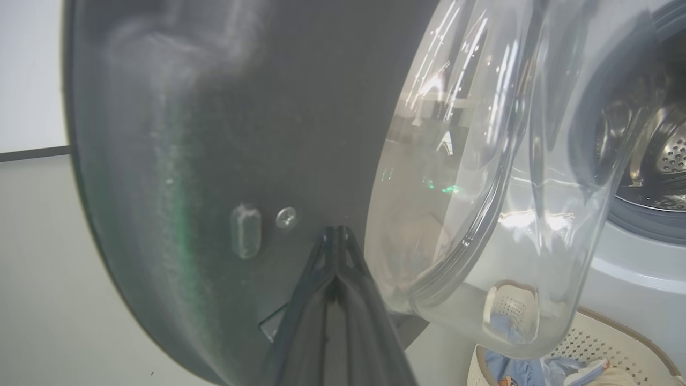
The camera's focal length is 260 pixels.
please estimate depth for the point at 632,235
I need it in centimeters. 38.5 cm
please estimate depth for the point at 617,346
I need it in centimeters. 43.1 cm
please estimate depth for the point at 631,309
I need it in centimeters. 41.7 cm
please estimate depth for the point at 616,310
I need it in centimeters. 43.2 cm
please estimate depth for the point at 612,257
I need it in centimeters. 40.8 cm
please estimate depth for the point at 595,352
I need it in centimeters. 46.0 cm
